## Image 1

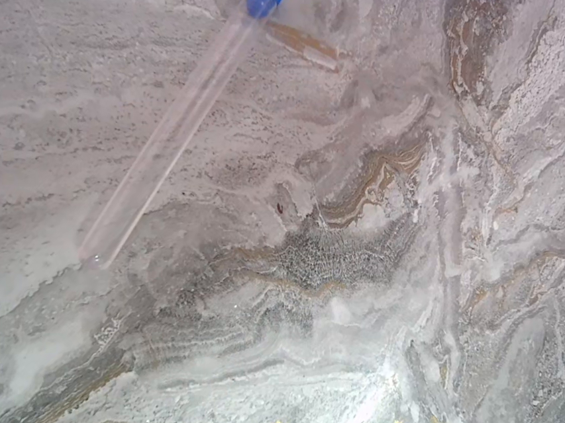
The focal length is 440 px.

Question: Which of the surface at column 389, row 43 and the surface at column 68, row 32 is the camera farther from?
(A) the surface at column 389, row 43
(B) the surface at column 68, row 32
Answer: (A) the surface at column 389, row 43

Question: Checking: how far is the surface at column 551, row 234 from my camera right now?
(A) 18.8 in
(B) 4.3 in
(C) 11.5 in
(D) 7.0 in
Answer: (C) 11.5 in

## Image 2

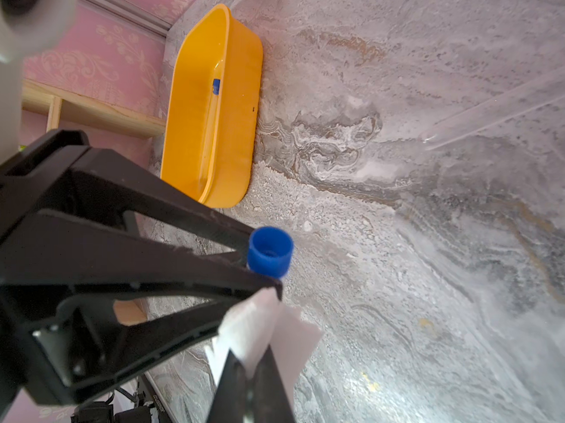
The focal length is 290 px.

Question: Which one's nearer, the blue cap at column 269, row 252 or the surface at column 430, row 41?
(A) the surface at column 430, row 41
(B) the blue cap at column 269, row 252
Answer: (B) the blue cap at column 269, row 252

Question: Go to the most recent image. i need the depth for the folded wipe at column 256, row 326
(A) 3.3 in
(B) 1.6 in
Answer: (A) 3.3 in

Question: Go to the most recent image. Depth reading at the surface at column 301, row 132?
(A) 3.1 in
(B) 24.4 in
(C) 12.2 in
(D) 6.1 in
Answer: (C) 12.2 in

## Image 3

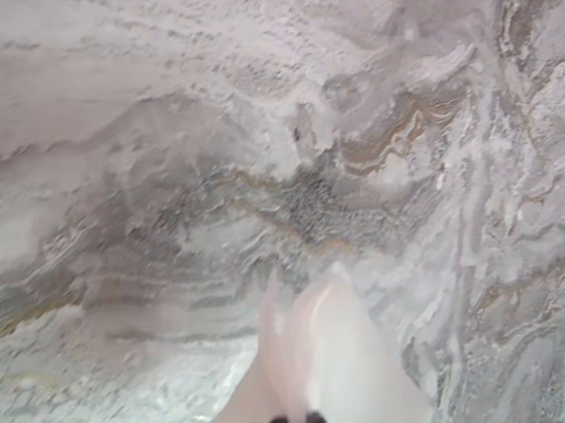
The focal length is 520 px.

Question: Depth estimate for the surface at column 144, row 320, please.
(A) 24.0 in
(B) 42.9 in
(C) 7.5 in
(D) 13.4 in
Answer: (C) 7.5 in

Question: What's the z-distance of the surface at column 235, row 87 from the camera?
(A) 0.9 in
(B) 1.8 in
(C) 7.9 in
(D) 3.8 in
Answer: (C) 7.9 in

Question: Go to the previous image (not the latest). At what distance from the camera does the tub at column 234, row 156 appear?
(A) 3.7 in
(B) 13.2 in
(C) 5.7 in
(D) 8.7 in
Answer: (B) 13.2 in

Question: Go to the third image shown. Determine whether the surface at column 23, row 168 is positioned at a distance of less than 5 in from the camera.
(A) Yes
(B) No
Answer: (B) No

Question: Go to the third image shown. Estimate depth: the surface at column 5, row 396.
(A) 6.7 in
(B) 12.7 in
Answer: (A) 6.7 in

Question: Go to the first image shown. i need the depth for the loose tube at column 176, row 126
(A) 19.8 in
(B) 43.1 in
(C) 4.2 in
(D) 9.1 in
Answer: (D) 9.1 in

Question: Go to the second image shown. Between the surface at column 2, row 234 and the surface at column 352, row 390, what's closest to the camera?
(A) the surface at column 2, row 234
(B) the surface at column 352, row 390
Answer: (A) the surface at column 2, row 234

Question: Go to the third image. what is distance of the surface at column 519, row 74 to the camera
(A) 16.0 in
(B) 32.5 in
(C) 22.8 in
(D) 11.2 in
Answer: (D) 11.2 in

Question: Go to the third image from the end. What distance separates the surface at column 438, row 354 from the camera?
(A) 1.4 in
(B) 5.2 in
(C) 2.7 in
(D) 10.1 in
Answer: (D) 10.1 in

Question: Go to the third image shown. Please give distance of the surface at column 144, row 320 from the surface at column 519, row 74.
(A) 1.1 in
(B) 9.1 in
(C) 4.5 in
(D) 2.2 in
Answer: (B) 9.1 in

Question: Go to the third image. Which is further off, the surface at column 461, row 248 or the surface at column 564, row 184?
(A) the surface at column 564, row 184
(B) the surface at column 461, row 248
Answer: (A) the surface at column 564, row 184

